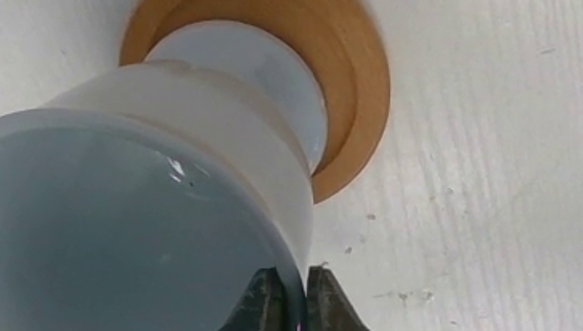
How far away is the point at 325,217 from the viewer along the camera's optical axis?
250mm

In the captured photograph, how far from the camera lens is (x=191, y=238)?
176 millimetres

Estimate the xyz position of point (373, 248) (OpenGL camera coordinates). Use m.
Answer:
(0.030, -0.030, -0.253)

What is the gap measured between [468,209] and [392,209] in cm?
2.6

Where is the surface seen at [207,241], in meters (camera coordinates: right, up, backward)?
(-0.021, -0.019, -0.175)

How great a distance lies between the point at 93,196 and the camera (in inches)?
6.66

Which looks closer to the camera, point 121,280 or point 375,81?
point 121,280

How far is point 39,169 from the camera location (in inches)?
6.16

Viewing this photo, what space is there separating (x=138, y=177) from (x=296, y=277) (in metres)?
0.061

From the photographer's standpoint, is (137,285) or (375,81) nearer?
(137,285)

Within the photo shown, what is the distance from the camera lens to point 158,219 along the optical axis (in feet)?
0.576

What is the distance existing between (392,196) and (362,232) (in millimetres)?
18

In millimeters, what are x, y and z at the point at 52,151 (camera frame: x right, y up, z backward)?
(-54, 3, -157)

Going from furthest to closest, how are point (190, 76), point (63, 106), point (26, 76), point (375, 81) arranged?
point (26, 76) → point (375, 81) → point (190, 76) → point (63, 106)

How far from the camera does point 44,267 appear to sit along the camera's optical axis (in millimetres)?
165

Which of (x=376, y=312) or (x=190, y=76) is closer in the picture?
(x=190, y=76)

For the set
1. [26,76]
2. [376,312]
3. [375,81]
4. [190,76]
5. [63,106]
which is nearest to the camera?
[63,106]

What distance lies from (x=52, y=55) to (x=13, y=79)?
0.061 ft

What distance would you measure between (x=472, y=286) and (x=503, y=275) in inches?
0.47

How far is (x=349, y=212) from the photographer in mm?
248

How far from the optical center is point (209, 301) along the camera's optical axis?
0.173 metres

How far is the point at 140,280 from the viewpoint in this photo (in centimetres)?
17.4
